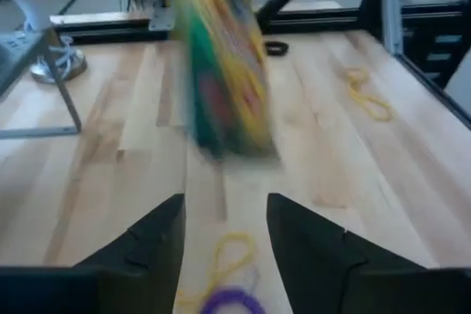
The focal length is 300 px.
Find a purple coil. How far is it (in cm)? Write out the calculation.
Position in the image: (224, 297)
Edges: (206, 301), (257, 301)
Apparent span = 257 - 206 = 51 px
Physical span: about 4.0 cm
Depth = focal length * physical span / apparent span = 300 * 4.0 / 51 = 23.5 cm
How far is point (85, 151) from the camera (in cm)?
37.9
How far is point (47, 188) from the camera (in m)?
0.338
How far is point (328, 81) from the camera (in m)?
0.469
